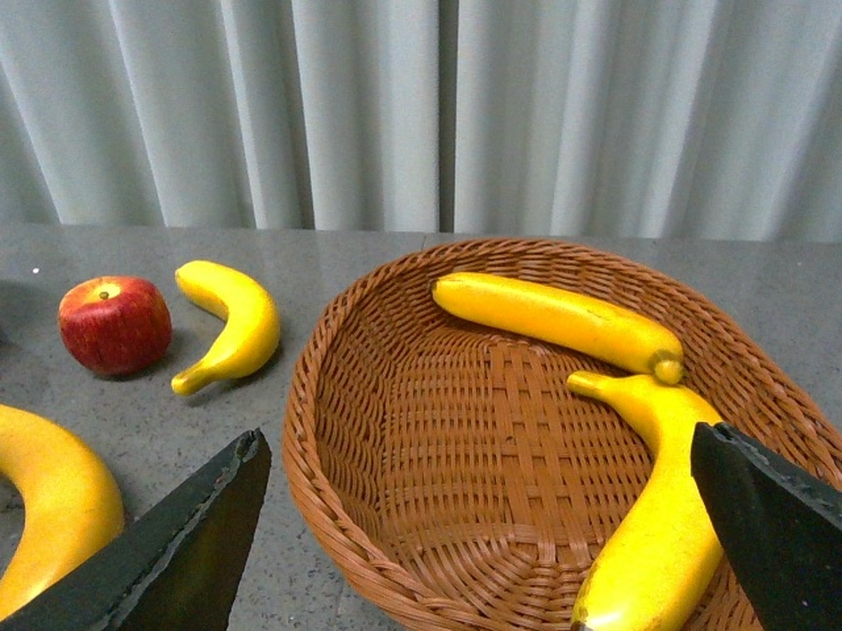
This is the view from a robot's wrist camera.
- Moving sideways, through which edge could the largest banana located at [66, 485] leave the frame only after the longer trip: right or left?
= right
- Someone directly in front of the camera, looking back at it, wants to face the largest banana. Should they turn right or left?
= right
